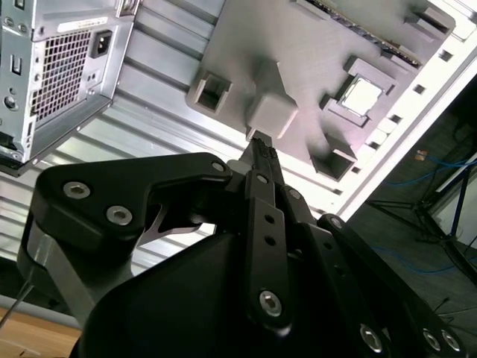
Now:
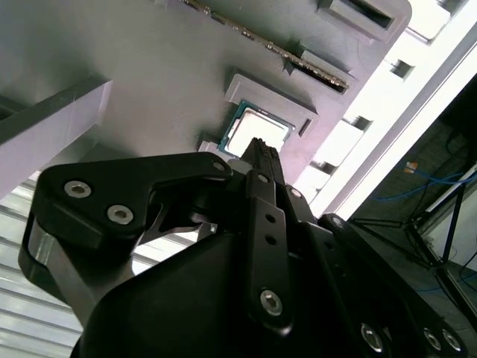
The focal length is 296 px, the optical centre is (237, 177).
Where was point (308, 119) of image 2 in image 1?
[393, 85]
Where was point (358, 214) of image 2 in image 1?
[374, 196]
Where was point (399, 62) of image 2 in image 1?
[444, 52]
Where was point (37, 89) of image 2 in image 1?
[233, 67]
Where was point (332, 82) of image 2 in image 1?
[412, 62]
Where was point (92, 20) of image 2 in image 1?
[279, 28]
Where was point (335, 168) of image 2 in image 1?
[401, 118]
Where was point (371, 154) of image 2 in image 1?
[423, 109]
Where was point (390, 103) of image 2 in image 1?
[438, 76]
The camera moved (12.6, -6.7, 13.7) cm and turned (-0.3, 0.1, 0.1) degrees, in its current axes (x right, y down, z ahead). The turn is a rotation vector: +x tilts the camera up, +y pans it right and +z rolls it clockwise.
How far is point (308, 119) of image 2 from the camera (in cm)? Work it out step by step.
Match in image 1: (393, 85)
Lens distortion: small
Corrected for the turn = (393, 85) rotated by (0.3, -0.1, -0.1) degrees = (392, 83)
Disparity in x = 392 - 308 = 84 px
Pixels from centre = 392 - 237 = 155 px
Depth = (focal length * move right - pixels from centre * move ahead) / disparity = (296 * 12.6 - 155 * 13.7) / 84 = (3729.6 - 2123.5) / 84 = 1606.1 / 84 = 19.1 cm
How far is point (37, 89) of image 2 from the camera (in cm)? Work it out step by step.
Match in image 1: (233, 67)
Lens distortion: small
Corrected for the turn = (233, 67) rotated by (0.3, -0.1, -0.1) degrees = (232, 65)
Disparity in x = 232 - 37 = 195 px
Pixels from centre = 232 - 237 = -5 px
Depth = (focal length * move right - pixels from centre * move ahead) / disparity = (296 * 12.6 - (-5) * 13.7) / 195 = (3729.6 - (-68.5)) / 195 = 3798.1 / 195 = 19.5 cm
